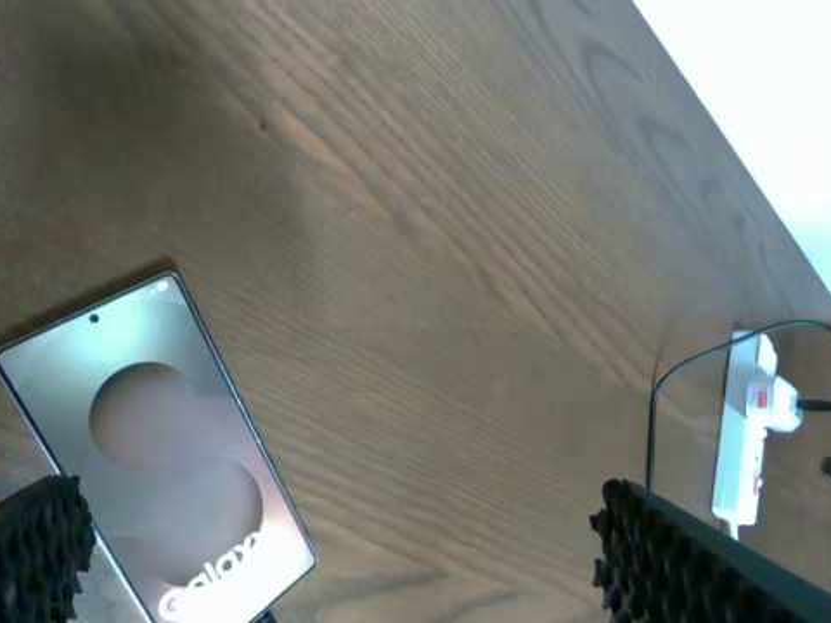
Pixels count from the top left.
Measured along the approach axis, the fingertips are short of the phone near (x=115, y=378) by 0.12 meters.
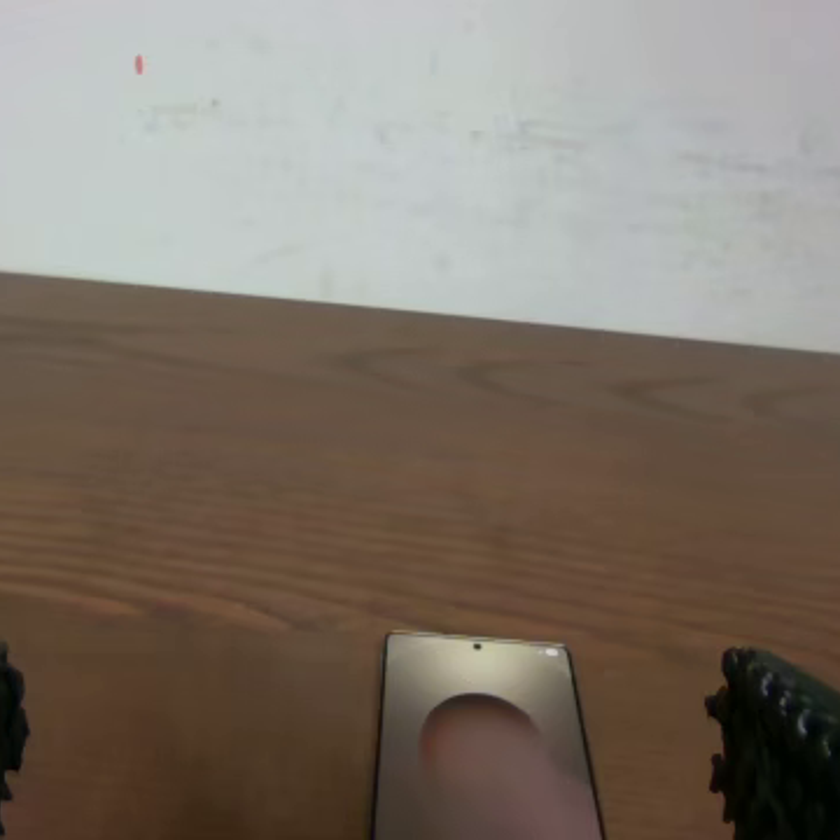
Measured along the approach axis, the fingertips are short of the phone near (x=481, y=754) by 0.12 meters.
